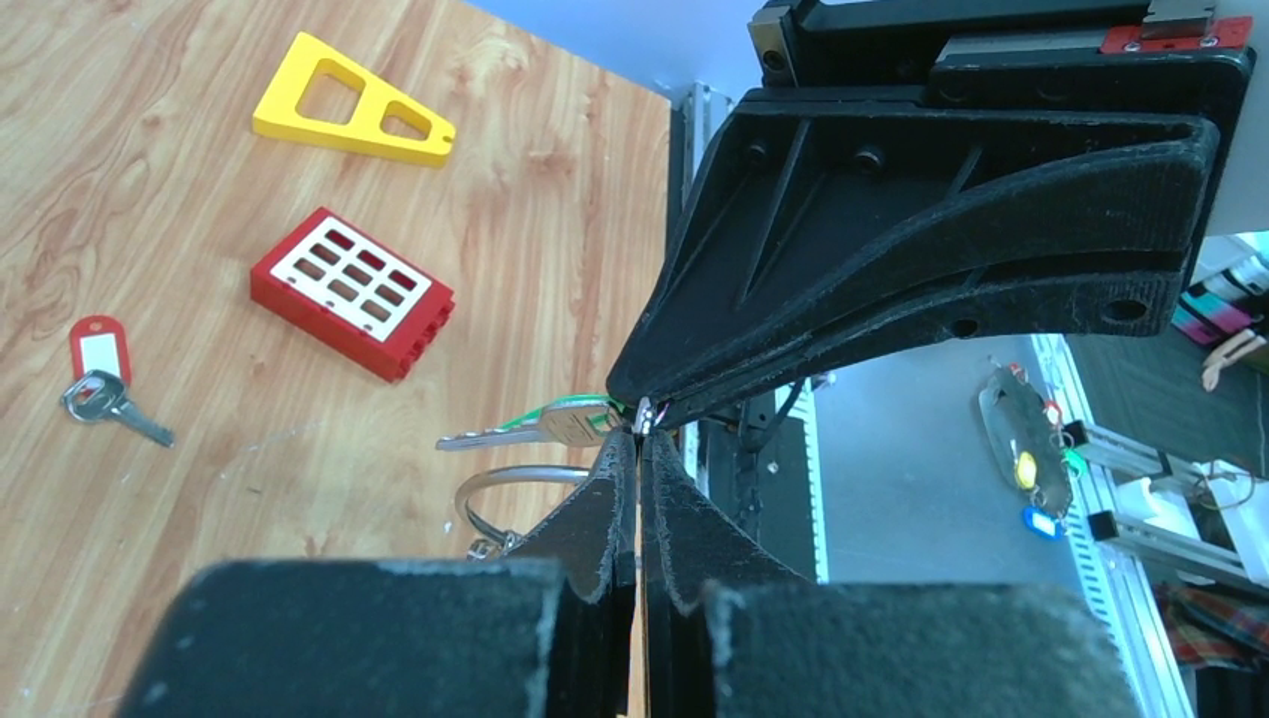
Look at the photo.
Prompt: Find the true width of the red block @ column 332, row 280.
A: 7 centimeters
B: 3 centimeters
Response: A

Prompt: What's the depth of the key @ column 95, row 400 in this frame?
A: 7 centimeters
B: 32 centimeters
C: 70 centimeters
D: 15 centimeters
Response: B

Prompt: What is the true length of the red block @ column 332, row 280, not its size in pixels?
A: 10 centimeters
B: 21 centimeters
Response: A

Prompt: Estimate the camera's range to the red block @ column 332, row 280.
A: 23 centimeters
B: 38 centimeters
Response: B

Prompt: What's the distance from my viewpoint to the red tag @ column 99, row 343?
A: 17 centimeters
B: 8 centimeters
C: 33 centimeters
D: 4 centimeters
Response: C

